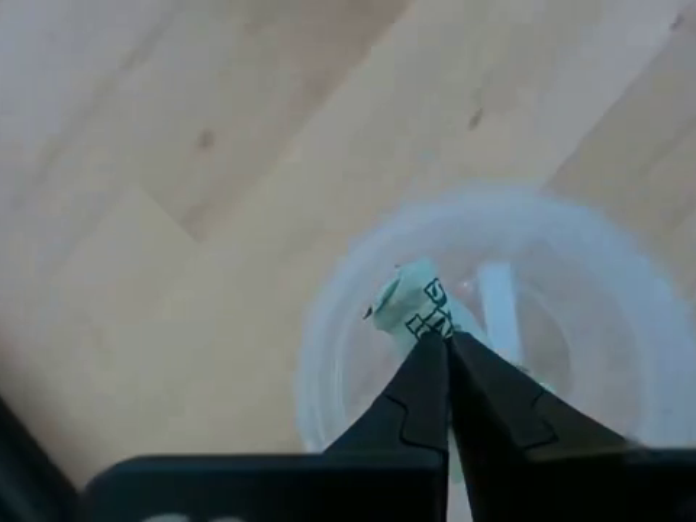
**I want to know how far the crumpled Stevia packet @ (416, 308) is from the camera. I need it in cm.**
Approximately 11.4 cm.

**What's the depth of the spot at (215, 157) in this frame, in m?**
Approximately 0.210 m.

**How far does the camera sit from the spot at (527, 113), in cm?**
Approximately 17.9 cm.

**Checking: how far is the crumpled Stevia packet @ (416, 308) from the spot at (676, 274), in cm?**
Approximately 11.1 cm.

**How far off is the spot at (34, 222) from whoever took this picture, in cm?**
Approximately 22.8 cm.

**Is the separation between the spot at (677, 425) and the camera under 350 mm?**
Yes.

